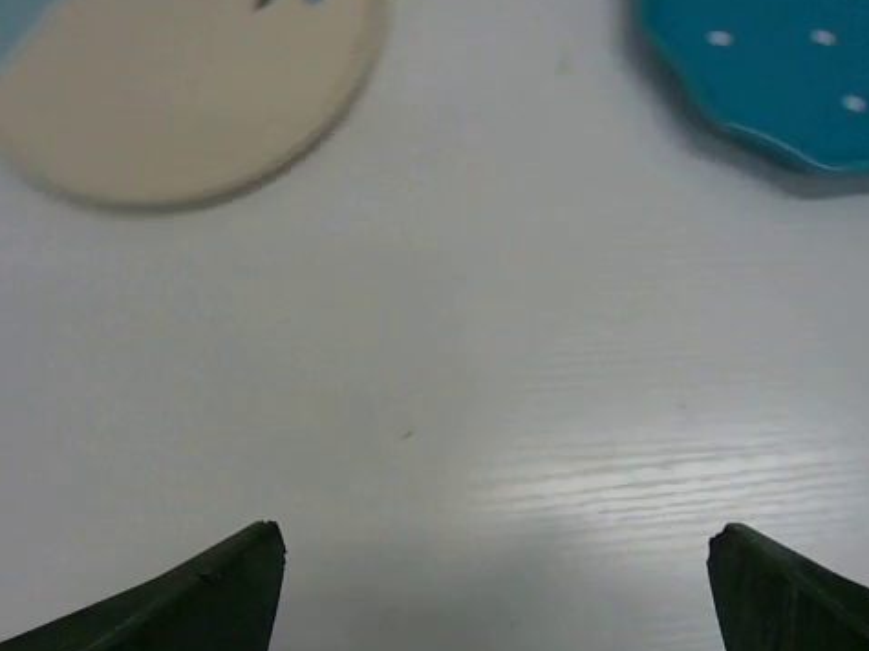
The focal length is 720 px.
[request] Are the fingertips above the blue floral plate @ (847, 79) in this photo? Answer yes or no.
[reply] no
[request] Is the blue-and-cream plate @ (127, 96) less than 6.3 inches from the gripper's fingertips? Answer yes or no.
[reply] no
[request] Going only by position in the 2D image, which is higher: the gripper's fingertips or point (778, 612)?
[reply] the gripper's fingertips
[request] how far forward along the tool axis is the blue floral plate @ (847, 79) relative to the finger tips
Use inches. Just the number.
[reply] 9.5
